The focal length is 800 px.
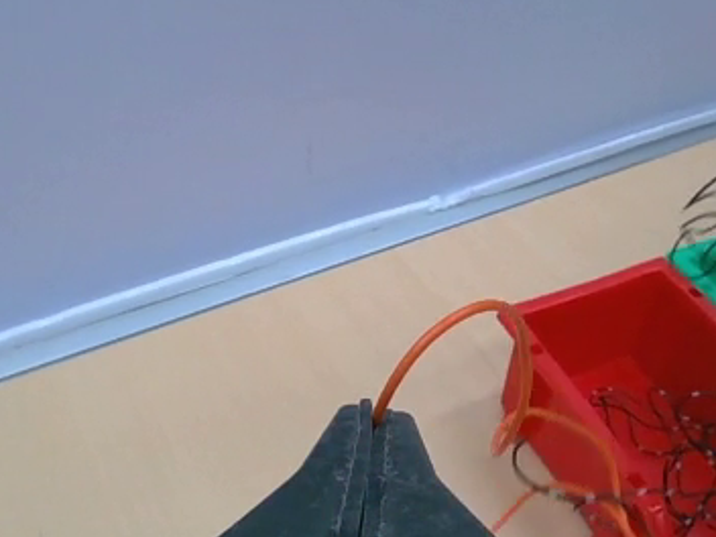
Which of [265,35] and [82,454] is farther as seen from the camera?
[265,35]

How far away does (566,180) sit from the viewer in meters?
0.679

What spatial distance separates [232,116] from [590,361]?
0.903ft

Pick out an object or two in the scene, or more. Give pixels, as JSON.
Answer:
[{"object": "red bin", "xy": [566, 352]}, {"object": "thin red-orange cable", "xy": [440, 326]}]

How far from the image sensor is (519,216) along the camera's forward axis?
626mm

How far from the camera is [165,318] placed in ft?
1.813

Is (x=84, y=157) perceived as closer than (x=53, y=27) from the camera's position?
No

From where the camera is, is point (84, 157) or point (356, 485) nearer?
point (356, 485)

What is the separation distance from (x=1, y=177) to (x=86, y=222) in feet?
0.196

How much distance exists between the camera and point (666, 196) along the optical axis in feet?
2.132

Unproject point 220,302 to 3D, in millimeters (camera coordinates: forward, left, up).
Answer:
(567, 96, -24)

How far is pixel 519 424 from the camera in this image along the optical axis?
0.452 meters

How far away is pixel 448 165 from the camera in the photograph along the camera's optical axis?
0.640 metres

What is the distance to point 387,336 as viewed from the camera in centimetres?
53.0

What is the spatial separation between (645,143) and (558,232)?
17.2 cm

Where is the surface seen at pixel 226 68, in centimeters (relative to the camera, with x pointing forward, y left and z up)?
(50.0, 7.9, 12.1)

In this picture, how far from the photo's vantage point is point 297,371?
0.506m

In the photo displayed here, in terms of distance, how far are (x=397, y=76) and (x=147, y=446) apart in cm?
29.7
